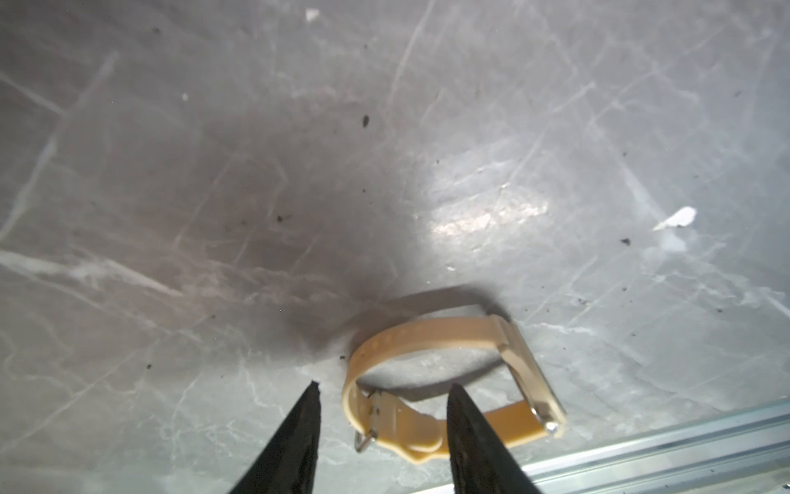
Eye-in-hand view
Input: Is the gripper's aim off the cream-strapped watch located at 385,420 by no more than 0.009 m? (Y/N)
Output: N
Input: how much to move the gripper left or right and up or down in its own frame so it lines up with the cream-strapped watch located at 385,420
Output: left 0.001 m, then down 0.022 m
